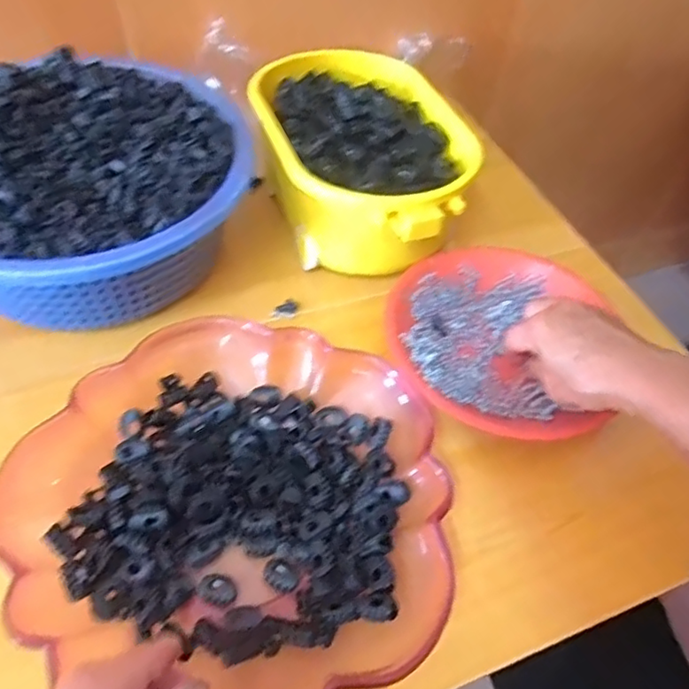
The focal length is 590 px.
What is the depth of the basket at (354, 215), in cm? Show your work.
Edges: (269, 162), (483, 162)
Real span ≈ 19.9 cm
Span in the image = 483 − 269 = 214 px
Distance = focal length × real span ÷ span in the image = 590 × 19.9 ÷ 214 = 54.9 cm
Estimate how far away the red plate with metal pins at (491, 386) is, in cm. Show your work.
Edges: (386, 308), (608, 308)
Real span ≈ 18.2 cm
Span in the image = 608 − 386 = 222 px
Distance = focal length × real span ÷ span in the image = 590 × 18.2 ÷ 222 = 48.4 cm
